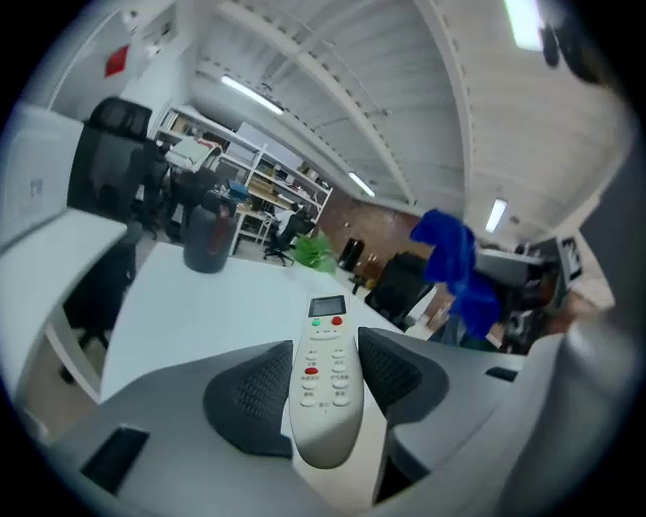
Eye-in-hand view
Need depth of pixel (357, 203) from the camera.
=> Roughly 5.251 m
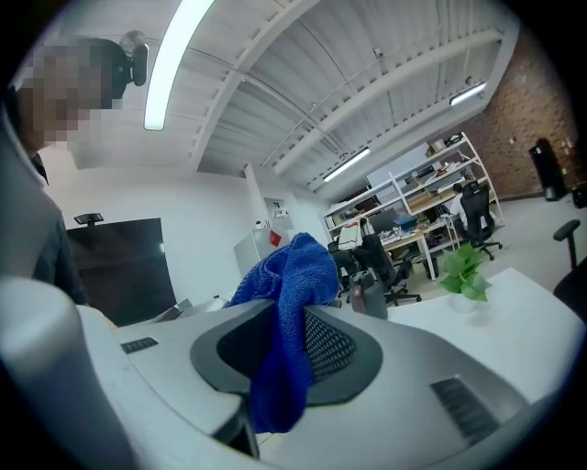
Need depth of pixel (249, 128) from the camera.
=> Roughly 1.676 m
